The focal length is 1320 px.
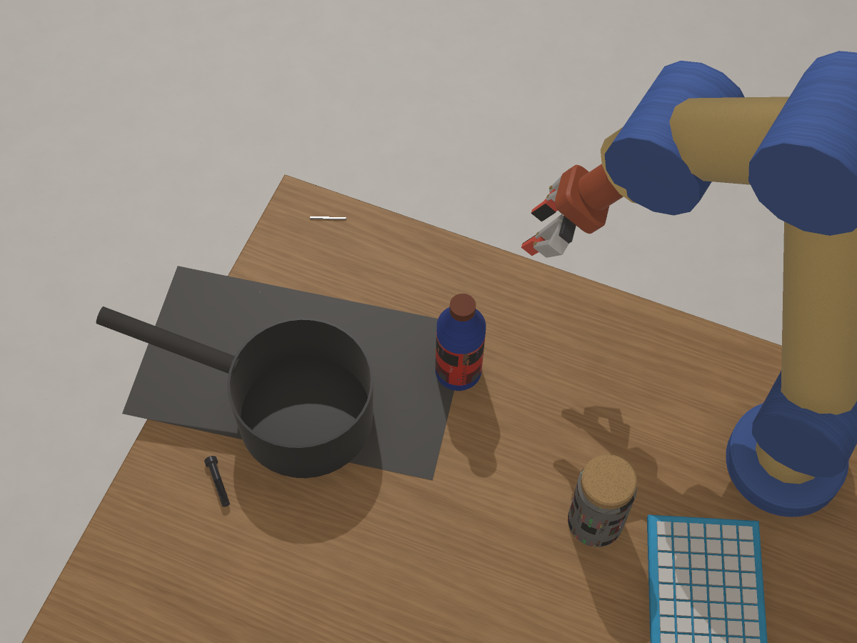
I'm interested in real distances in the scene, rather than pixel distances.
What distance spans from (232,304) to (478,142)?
110.1 cm

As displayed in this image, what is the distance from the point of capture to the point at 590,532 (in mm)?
1508

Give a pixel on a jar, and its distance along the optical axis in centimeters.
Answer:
(602, 500), 143.7 centimeters

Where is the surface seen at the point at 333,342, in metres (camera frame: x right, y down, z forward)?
(-0.115, 0.026, 1.615)

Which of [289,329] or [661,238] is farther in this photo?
[661,238]

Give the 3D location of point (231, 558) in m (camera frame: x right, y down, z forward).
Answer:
(-0.229, 0.275, 1.538)

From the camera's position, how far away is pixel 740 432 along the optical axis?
1585 millimetres

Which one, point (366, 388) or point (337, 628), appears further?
point (366, 388)

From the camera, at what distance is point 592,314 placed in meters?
1.703

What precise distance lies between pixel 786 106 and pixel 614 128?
1598 millimetres

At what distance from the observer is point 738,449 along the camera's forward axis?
1.574 metres

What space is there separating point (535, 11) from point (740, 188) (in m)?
0.608

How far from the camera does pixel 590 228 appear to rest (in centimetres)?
144.0

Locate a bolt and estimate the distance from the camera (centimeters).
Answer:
(217,479), 157.2 centimeters

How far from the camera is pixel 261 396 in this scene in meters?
1.635

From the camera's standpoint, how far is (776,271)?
2546 millimetres

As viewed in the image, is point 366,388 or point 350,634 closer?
point 350,634

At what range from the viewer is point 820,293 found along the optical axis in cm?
124.2

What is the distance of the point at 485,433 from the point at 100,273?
1.166 meters
